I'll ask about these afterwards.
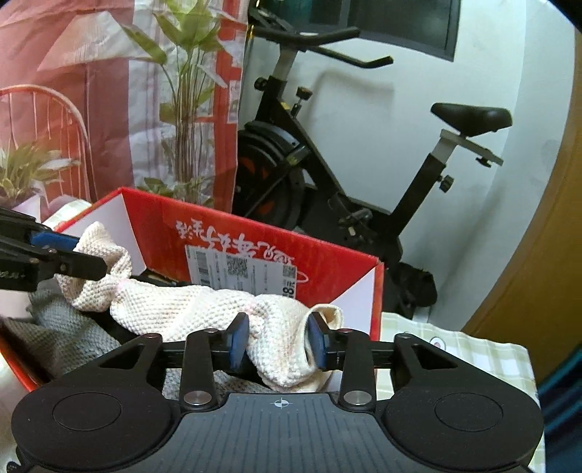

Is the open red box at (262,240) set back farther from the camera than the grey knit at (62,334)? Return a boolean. true
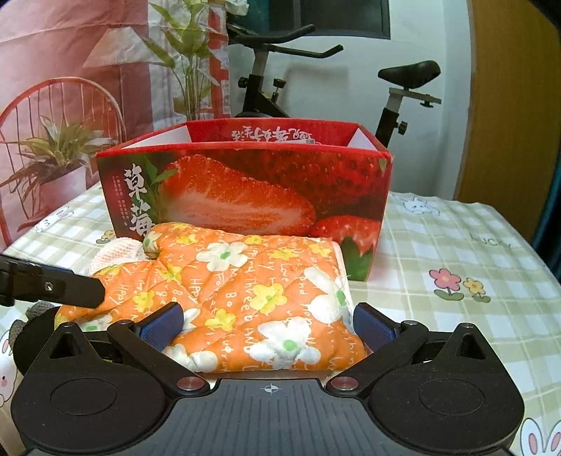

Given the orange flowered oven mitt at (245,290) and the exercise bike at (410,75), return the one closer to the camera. the orange flowered oven mitt
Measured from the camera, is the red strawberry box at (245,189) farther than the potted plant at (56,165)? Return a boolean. false
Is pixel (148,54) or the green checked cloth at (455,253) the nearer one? the green checked cloth at (455,253)
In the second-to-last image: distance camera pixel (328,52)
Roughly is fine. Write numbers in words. eighty-one centimetres
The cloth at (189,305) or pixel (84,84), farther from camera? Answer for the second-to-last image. pixel (84,84)
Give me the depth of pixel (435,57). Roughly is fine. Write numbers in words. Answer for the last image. seventy-six centimetres
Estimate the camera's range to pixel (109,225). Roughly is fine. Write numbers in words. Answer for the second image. thirty-six centimetres
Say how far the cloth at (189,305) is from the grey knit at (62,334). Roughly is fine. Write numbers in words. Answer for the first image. twelve centimetres
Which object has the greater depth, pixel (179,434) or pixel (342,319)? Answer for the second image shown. pixel (342,319)
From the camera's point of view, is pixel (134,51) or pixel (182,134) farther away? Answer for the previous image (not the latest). pixel (182,134)
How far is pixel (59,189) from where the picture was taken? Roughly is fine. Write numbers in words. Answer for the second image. forty-eight centimetres
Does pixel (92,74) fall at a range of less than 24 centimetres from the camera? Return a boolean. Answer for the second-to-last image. false
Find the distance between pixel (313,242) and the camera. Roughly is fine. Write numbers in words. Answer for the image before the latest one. twenty-four centimetres
